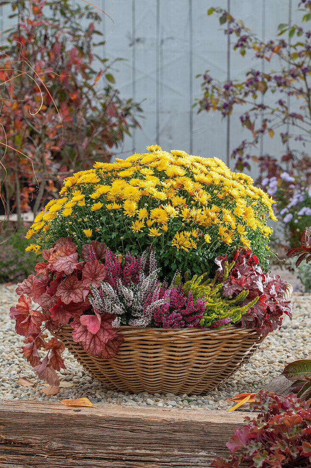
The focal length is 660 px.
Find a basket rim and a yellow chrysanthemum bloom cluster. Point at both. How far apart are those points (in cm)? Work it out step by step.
Basket rim: pixel (179, 329), depth ≈ 154.2 cm
Yellow chrysanthemum bloom cluster: pixel (161, 210), depth ≈ 158.2 cm
Offset across the image ≈ 28.2 cm
Depth offset = 158.2 − 154.2 = 4.0 cm
Total distance = √(offset across the image² + depth offset²) = √(28.2² + 4.0²) = 28.5 cm
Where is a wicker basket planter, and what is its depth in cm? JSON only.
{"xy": [171, 357], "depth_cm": 155.6}
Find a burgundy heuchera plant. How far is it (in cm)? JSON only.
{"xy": [63, 308], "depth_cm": 156.2}
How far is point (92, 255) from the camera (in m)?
1.589
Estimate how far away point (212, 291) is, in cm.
161.6
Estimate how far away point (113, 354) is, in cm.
152.4
